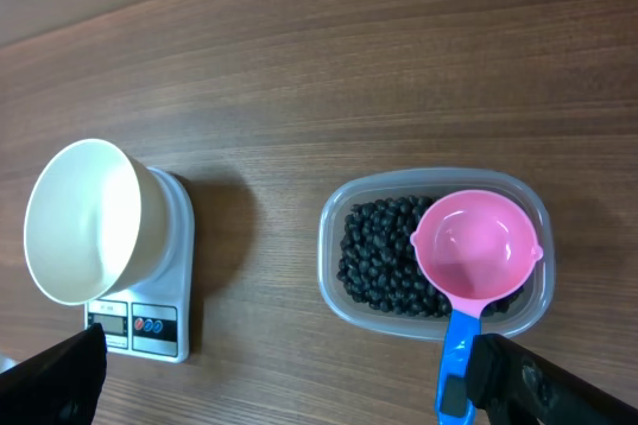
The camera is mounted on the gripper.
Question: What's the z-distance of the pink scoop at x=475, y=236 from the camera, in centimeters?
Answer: 26.4 centimeters

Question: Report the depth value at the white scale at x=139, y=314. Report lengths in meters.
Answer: 0.437 meters

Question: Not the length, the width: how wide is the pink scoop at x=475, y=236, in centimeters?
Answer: 7.4 centimeters

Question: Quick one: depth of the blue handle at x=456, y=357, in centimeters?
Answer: 25.0 centimeters

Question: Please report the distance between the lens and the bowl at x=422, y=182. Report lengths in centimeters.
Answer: 28.6 centimeters

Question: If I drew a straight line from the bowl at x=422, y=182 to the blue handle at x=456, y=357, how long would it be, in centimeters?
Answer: 12.3 centimeters

